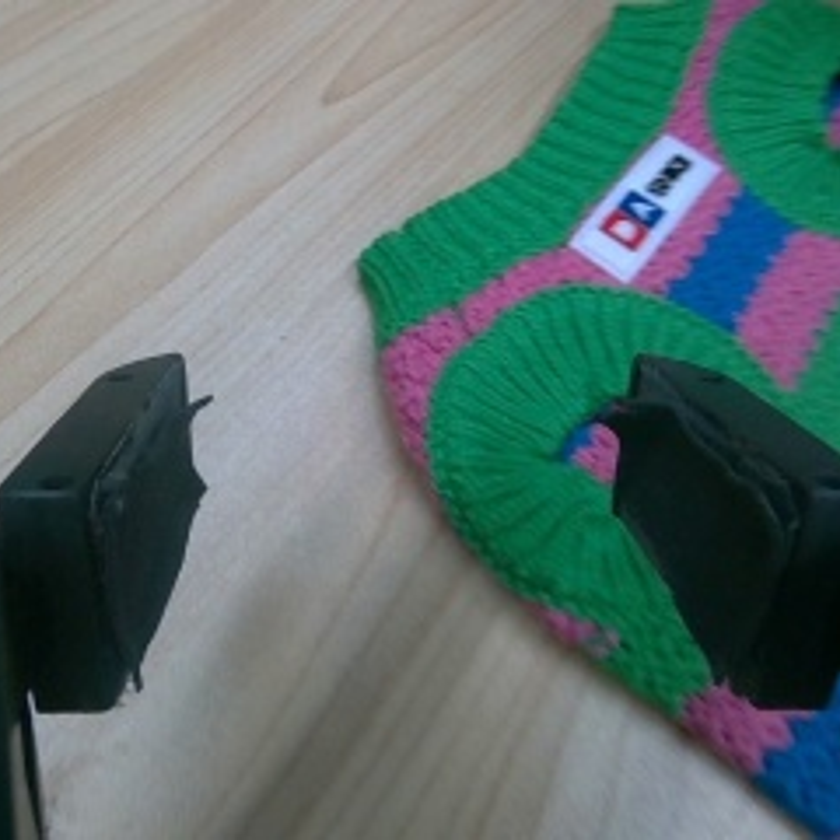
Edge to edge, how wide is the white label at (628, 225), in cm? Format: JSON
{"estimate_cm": 1.5}
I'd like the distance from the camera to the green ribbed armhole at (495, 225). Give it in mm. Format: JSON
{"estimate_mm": 156}
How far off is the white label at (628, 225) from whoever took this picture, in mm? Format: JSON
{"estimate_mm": 154}
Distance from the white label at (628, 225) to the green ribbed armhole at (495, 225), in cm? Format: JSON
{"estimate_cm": 2.7}
